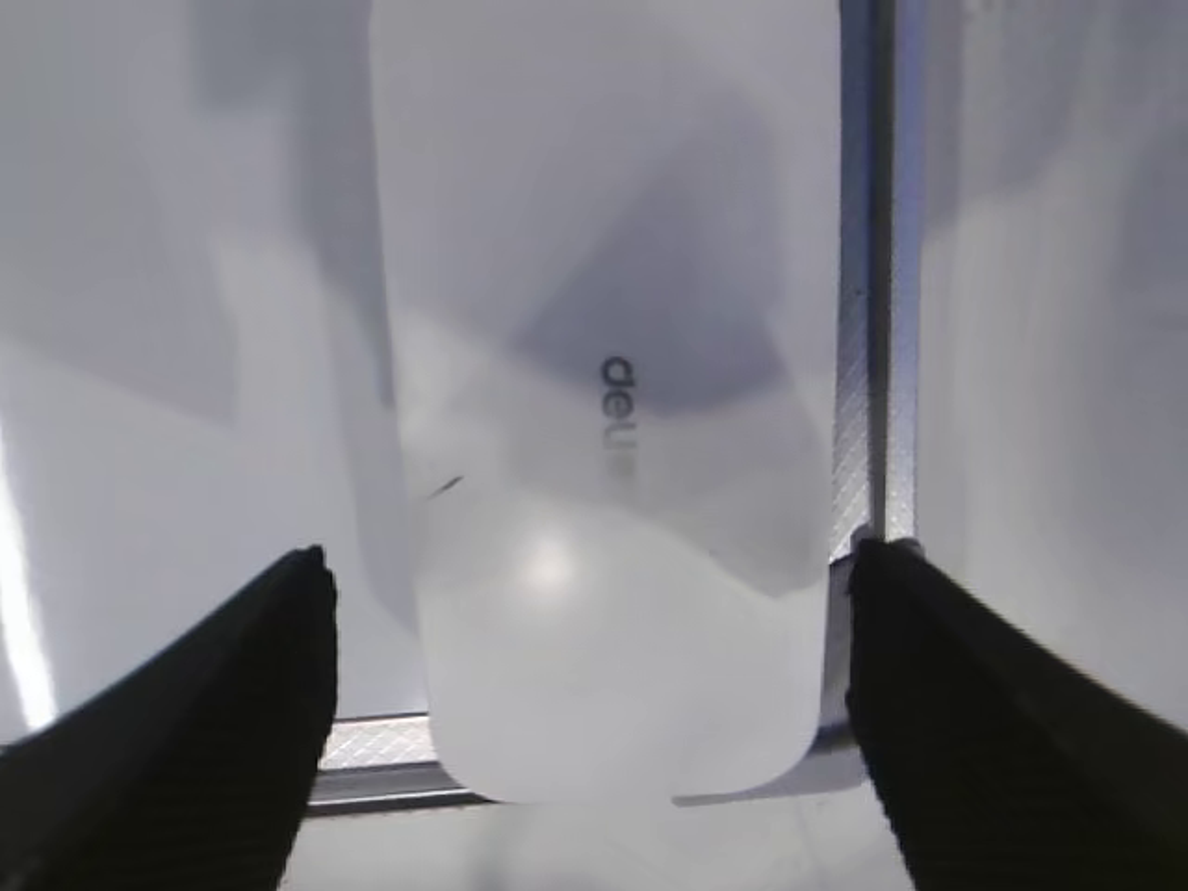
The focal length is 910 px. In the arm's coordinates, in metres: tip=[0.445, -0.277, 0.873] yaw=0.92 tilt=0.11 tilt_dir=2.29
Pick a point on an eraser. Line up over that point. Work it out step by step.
Eraser: at (606, 370)
Where the gripper would land: (586, 561)
Gap right in the picture ≈ 0.003 m
Gap up in the picture ≈ 0.029 m
Picture right, in the arm's axes = (cos(yaw), sin(yaw)) = (cos(0.92), sin(0.92)) = (0.606, 0.796)
Picture up, in the arm's axes = (-sin(yaw), cos(yaw)) = (-0.796, 0.606)
Move = gap right × picture right + gap up × picture up = 0.003 × (0.606, 0.796) + 0.029 × (-0.796, 0.606) = (-0.021, 0.020) m
Target = tip + move = (0.445, -0.277) + (-0.021, 0.020) = (0.424, -0.257) m
Distance to move = √((-0.021)² + 0.020²) = 0.029 m
Lined up before the move (within 0.02 m)? 0.029 ≥ 0.02, so no
